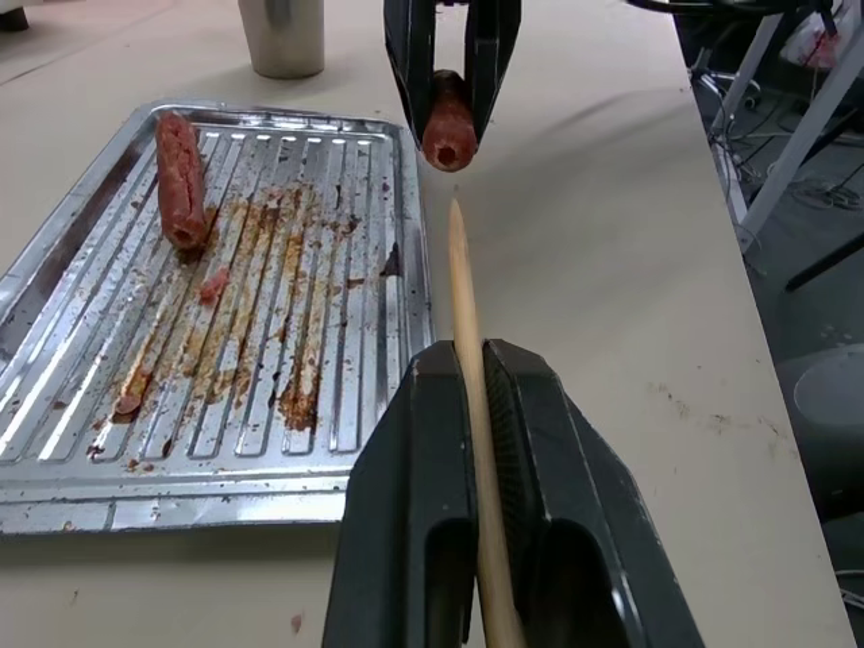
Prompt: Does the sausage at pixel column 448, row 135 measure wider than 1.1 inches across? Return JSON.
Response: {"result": false}

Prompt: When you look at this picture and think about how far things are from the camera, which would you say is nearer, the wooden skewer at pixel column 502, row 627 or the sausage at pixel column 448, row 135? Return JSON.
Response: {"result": "wooden skewer"}

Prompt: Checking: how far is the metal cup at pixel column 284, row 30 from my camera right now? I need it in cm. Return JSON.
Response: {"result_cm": 33.8}

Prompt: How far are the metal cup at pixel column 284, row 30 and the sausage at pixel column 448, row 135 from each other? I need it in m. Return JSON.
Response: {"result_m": 0.242}

